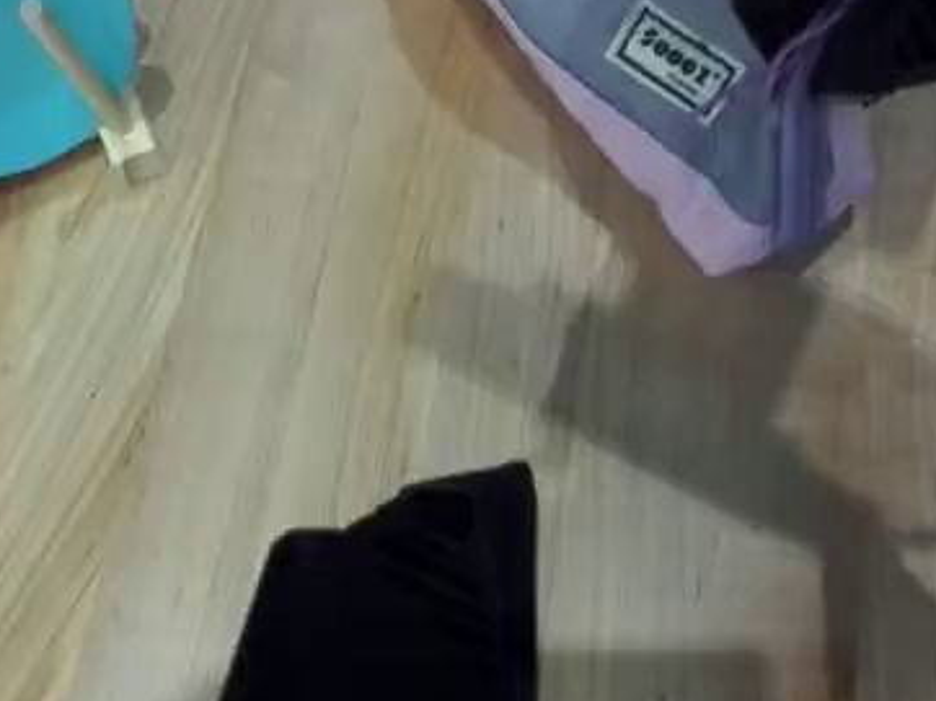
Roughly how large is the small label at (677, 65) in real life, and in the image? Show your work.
Physical size ≈ 3.9 cm
Edges: (621, 26), (726, 98)
Apparent size = √((726 − 621)² + (98 − 26)²) = 127 px
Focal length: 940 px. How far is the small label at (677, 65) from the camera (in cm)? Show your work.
Distance = focal length × physical size ÷ apparent size = 940 × 3.9 ÷ 127 = 28.9 cm
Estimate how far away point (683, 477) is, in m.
0.296
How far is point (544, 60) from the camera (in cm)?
31.2
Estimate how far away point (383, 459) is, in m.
0.299
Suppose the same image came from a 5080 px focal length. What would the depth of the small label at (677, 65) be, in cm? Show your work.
Distance = focal length × physical size ÷ apparent size = 5080 × 3.9 ÷ 127 = 156.0 cm
